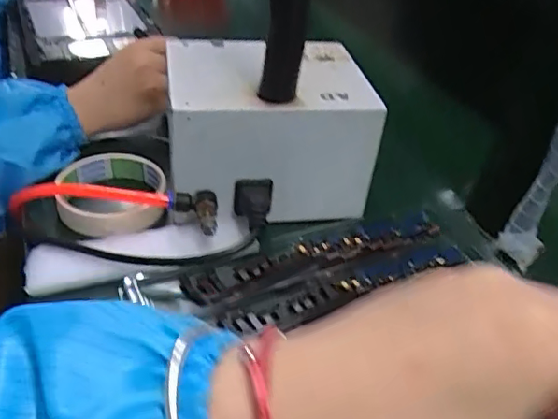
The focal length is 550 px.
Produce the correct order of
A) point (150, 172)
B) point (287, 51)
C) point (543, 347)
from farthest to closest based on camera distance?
point (150, 172)
point (287, 51)
point (543, 347)

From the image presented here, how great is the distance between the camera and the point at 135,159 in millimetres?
465

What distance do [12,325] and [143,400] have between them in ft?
0.22

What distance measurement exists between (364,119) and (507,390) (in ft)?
0.90

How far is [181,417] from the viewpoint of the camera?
16.6cm

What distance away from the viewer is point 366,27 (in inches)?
47.47

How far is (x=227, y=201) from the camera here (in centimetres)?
42.9

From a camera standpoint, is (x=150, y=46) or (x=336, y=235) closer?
(x=336, y=235)

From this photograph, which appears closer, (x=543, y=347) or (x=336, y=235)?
(x=543, y=347)

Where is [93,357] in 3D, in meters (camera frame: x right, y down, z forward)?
(-0.060, 0.048, 0.176)

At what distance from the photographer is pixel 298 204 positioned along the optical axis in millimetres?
439

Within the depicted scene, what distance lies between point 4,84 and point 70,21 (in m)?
0.23

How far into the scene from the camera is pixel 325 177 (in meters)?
0.43

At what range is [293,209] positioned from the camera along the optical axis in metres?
0.44

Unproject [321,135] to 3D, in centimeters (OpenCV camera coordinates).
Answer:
(3.1, -5.5, 40.3)

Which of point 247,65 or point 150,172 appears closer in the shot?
point 247,65

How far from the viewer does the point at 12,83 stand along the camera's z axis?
0.47 meters

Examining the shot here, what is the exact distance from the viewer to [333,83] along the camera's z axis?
42.5 centimetres

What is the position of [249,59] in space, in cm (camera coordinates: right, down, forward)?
(-2.3, -11.6, 42.4)

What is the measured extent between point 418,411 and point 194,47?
0.36 meters

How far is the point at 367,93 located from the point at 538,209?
153 millimetres

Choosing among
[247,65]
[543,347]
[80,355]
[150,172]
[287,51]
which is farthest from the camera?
[150,172]

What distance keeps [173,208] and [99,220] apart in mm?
55
